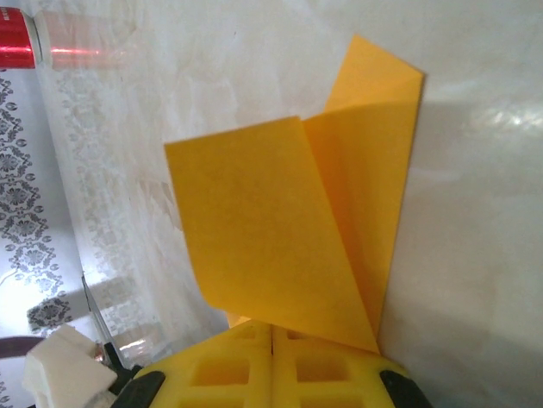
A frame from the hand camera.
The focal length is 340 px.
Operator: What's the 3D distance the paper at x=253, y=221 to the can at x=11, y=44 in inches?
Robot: 18.2 inches
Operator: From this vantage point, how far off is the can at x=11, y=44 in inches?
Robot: 14.8 inches
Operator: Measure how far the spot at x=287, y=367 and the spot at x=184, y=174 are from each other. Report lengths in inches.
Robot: 1.7 inches
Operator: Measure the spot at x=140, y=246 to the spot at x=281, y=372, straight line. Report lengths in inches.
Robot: 6.9 inches
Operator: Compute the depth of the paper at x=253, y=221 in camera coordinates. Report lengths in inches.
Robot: 2.6 inches
